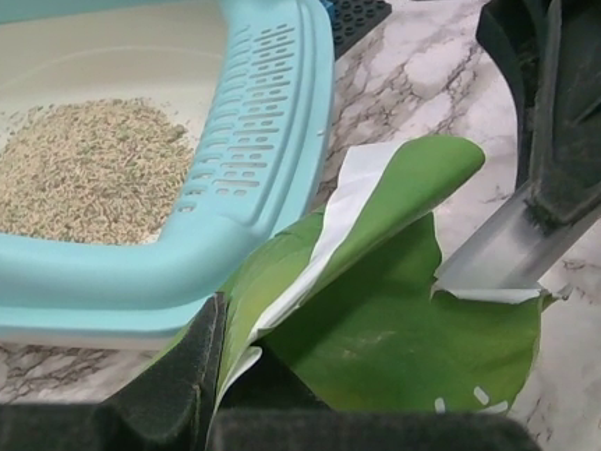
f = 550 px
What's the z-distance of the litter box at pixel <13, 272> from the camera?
29.4 cm
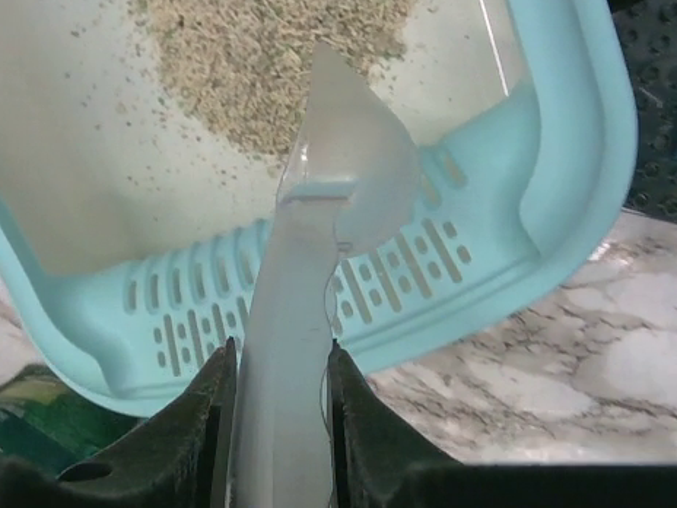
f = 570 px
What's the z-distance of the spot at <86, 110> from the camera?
39.5 cm
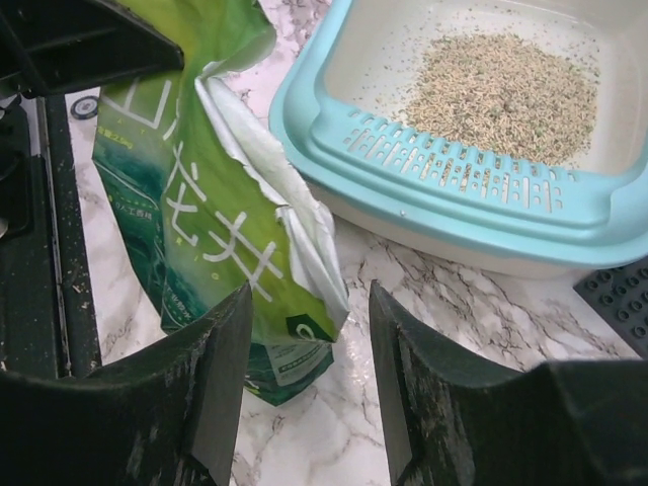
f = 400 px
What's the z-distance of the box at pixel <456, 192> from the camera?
27.8 cm
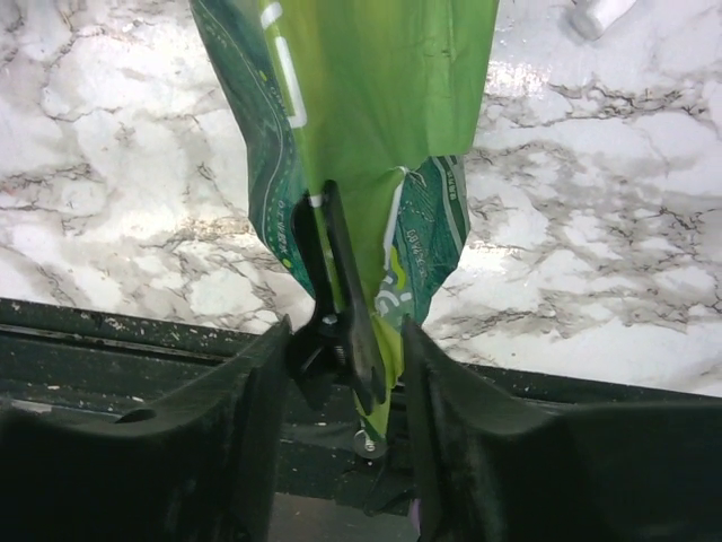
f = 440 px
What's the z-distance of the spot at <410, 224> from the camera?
20.8 cm
